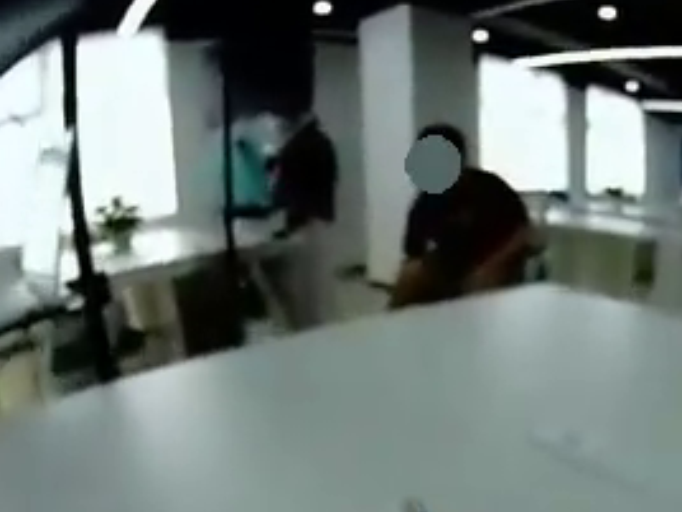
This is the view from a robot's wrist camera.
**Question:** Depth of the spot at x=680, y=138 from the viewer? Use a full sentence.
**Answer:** In this image, the depth of the spot at x=680, y=138 is roughly 5.08 metres.

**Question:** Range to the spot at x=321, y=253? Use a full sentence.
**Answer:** The spot at x=321, y=253 has a depth from the camera of 2.52 metres.

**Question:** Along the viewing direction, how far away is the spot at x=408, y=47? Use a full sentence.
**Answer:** The scene depth at the spot at x=408, y=47 is 3.76 metres.

